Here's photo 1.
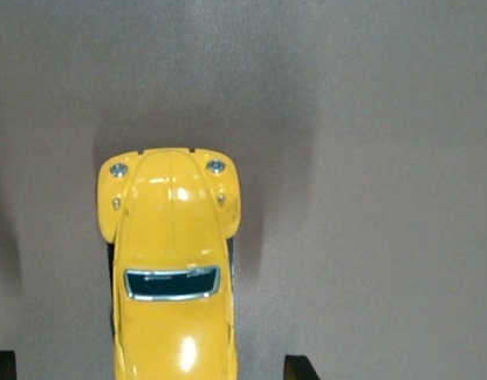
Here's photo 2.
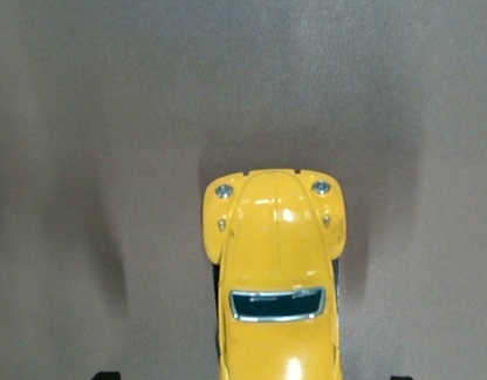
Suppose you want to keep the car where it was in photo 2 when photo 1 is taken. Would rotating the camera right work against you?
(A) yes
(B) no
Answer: A
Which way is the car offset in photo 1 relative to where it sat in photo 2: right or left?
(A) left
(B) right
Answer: A
